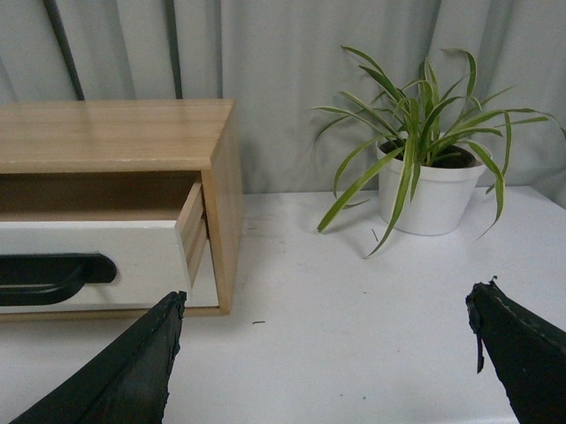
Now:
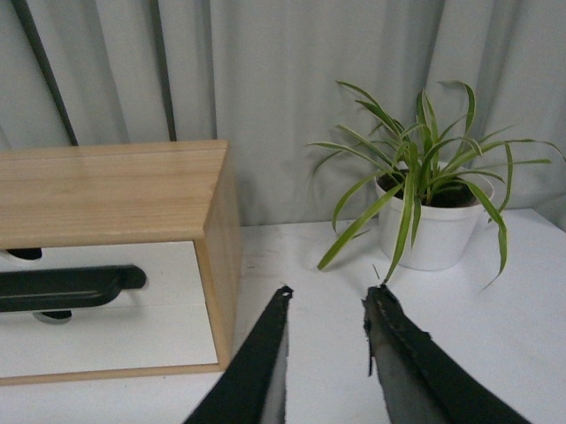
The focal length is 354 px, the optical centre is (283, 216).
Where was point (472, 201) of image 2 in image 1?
[471, 165]
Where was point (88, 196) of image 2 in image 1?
[97, 135]
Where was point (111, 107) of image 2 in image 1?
[119, 64]
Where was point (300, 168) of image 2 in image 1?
[302, 134]
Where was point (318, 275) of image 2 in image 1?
[318, 236]
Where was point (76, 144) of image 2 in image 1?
[83, 99]
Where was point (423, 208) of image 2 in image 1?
[422, 168]
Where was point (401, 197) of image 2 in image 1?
[401, 158]
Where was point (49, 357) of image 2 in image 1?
hidden
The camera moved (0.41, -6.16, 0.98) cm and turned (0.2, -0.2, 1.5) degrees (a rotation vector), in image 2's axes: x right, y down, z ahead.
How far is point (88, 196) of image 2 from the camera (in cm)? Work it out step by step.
Match in image 1: (97, 135)
Lens distortion: small
Corrected for the turn = (97, 135) rotated by (-0.2, 0.2, -1.5) degrees = (97, 141)
Shift in y = 141 - 196 = -55 px
Pixels from centre = 141 - 216 = -75 px
Depth = (focal length · move down - pixels from centre · move ahead) / shift = (354 · (-6.16) - (-75) · 0.98) / (-55) = (-2180.64 - (-73.5)) / (-55) = -2107.14 / (-55) = 38.3 cm
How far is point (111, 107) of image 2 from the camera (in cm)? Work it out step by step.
Match in image 1: (119, 64)
Lens distortion: small
Corrected for the turn = (119, 64) rotated by (-0.2, 0.2, -1.5) degrees = (117, 70)
Shift in y = 70 - 107 = -37 px
Pixels from centre = 70 - 216 = -146 px
Depth = (focal length · move down - pixels from centre · move ahead) / shift = (354 · (-6.16) - (-146) · 0.98) / (-37) = (-2180.64 - (-143.08)) / (-37) = -2037.56 / (-37) = 55.1 cm
